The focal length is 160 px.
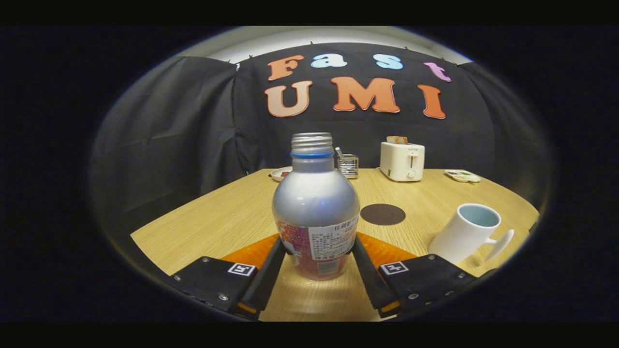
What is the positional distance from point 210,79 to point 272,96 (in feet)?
1.816

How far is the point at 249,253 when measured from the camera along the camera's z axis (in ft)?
0.318

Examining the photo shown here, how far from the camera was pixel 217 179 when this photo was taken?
0.941 m

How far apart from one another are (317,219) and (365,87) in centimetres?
96.5

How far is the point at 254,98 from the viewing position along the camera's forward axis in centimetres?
96.7

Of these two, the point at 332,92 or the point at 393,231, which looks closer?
the point at 393,231

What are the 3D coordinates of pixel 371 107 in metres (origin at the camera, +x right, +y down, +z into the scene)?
(0.337, -0.483, 0.777)

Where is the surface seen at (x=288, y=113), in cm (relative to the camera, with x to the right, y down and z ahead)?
(-16.2, -50.4, 94.8)

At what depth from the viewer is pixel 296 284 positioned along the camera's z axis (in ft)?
0.486

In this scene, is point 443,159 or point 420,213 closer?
point 420,213

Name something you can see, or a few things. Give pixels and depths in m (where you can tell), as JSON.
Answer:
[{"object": "dark round coaster", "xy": [383, 214]}, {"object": "worktop", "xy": [227, 217]}, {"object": "toaster", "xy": [403, 161], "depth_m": 0.494}, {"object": "bottle", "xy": [315, 212], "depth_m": 0.093}, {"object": "small wire rack", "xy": [347, 165]}, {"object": "white cup", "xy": [466, 233]}]

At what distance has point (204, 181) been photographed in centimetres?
90.2

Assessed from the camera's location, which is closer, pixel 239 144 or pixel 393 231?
pixel 393 231

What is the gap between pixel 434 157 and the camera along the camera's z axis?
29.22 inches

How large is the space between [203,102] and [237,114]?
0.313 m

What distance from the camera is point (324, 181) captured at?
100mm

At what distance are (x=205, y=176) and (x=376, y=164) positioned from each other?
1.116 m

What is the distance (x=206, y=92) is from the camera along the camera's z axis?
2.469ft
